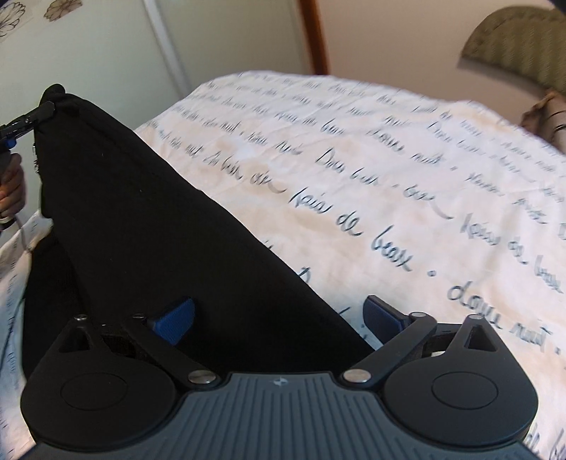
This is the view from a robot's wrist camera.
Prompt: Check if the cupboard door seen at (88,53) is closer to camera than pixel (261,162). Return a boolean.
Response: false

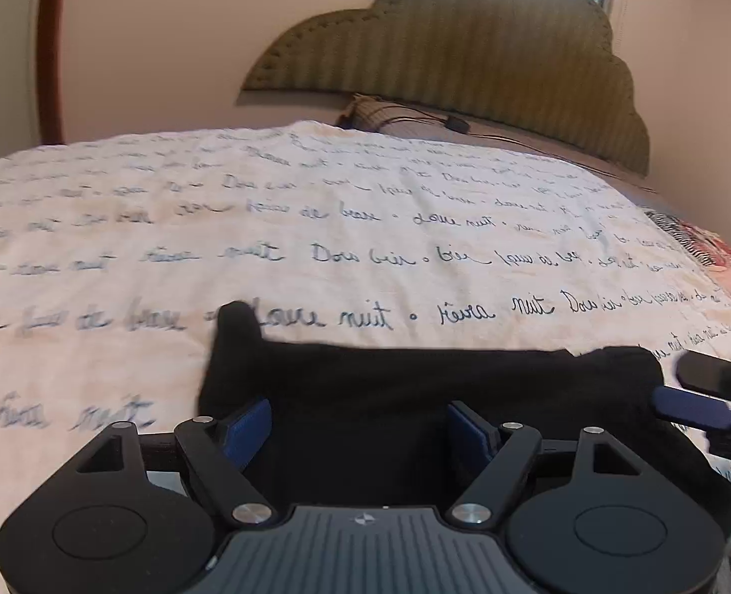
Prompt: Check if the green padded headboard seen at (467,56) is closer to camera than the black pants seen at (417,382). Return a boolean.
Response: false

